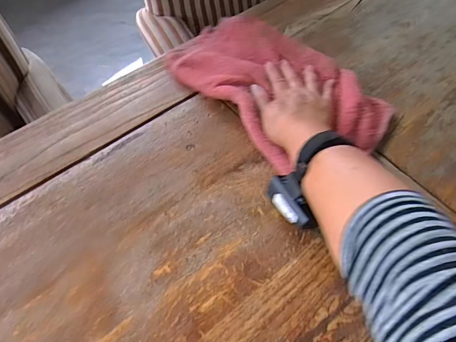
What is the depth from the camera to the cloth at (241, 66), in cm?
56.3
